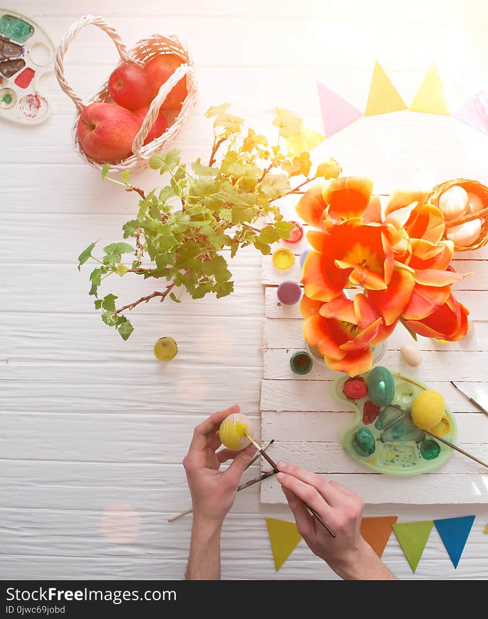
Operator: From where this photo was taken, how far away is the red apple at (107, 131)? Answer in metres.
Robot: Looks like 0.982 m.
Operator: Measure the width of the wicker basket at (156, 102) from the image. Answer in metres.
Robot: I'd put it at 0.181 m.
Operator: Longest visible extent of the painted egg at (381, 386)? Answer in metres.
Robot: It comes to about 0.054 m.
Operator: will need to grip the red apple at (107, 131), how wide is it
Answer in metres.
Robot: 0.080 m
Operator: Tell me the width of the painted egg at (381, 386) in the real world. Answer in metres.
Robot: Probably around 0.036 m.
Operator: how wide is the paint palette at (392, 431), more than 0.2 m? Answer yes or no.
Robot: No.
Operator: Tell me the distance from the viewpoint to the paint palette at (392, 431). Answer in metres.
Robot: Estimated at 1.012 m.
